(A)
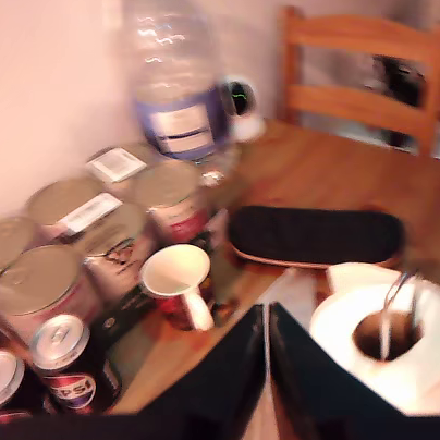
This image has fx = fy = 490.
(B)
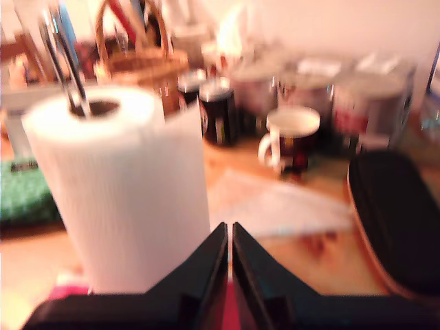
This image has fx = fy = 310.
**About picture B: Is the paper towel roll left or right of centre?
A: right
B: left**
B

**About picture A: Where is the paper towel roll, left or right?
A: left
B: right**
B

